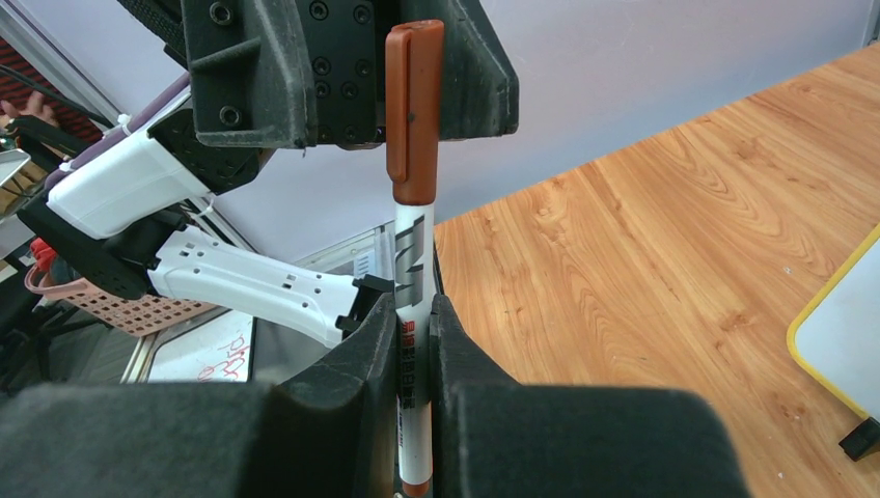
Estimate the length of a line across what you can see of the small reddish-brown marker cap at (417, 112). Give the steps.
Actual size ≈ 1.2 cm
Endpoints: (386, 111), (439, 113)
Size in pixels = sqrt((439 - 386)^2 + (113 - 111)^2) = 53 px
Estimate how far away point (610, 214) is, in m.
0.588
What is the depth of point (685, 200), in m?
0.552
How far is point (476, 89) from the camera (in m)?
0.112
